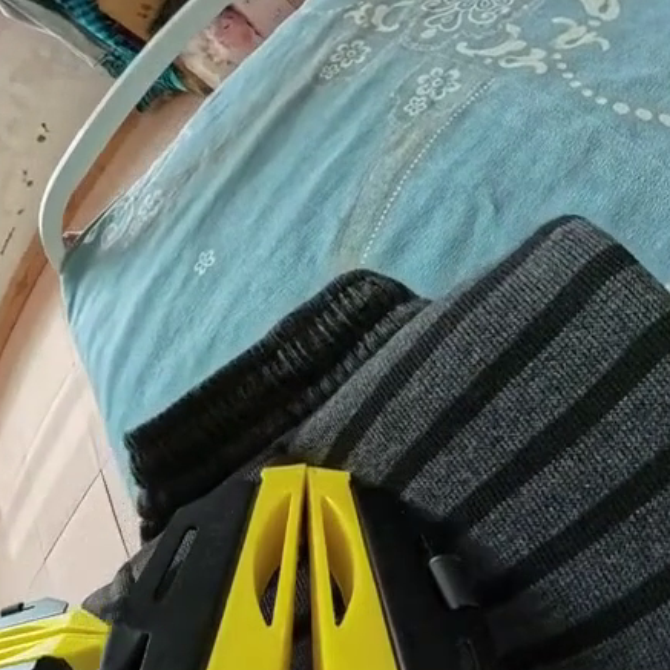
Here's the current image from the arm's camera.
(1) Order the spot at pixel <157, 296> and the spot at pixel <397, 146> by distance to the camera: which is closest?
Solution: spot at pixel <397, 146>
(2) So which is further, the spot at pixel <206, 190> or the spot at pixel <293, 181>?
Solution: spot at pixel <206, 190>
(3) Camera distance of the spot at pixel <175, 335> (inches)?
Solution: 15.4
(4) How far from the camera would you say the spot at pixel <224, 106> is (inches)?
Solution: 20.4
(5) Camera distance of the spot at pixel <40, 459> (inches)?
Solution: 73.0
